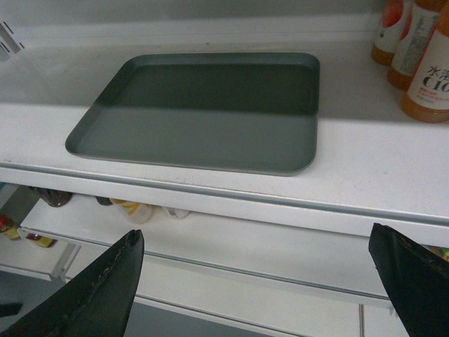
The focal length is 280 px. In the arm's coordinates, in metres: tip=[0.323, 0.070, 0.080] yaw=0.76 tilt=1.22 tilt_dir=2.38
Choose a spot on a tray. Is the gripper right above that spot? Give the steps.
Tray: pixel (187, 128)
Spot straight below the gripper: (267, 332)
Error right in the image ≈ -0.096 m
Error up in the image ≈ 0.255 m
Image right, in the arm's axes = (cos(yaw), sin(yaw)) = (cos(0.76), sin(0.76)) = (0.725, 0.689)
Image up, in the arm's axes = (-sin(yaw), cos(yaw)) = (-0.689, 0.725)
Move = error right · image right + error up · image up = -0.096 · (0.725, 0.689) + 0.255 · (-0.689, 0.725) = (-0.245, 0.119) m
Goal = tip + move = (0.323, 0.070) + (-0.245, 0.119) = (0.078, 0.189) m
Distance to move = √((-0.245)² + 0.119²) = 0.272 m
Lined up (within 0.02 m)? 0.272 ≥ 0.02, so no
